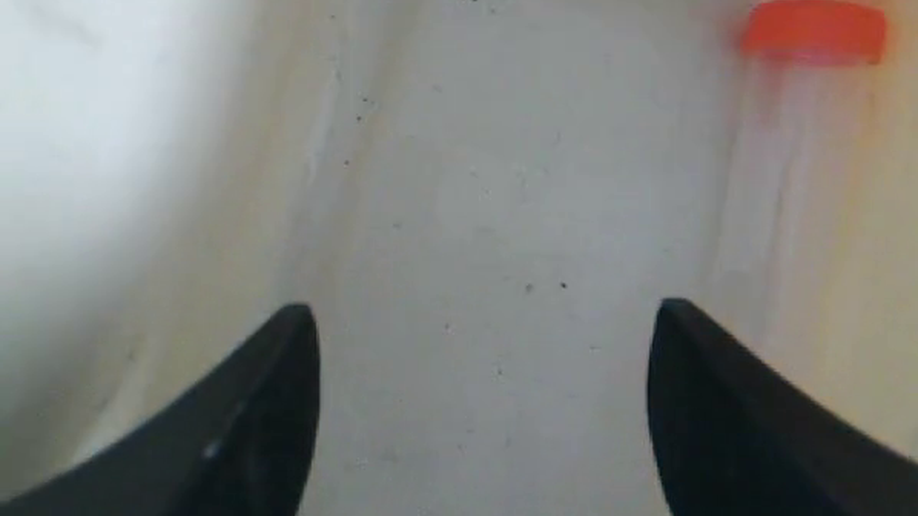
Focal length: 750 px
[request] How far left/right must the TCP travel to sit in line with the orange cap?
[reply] 3.5 inches right
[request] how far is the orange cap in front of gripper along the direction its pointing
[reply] 4.3 inches
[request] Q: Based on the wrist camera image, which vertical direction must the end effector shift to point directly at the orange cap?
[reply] Up
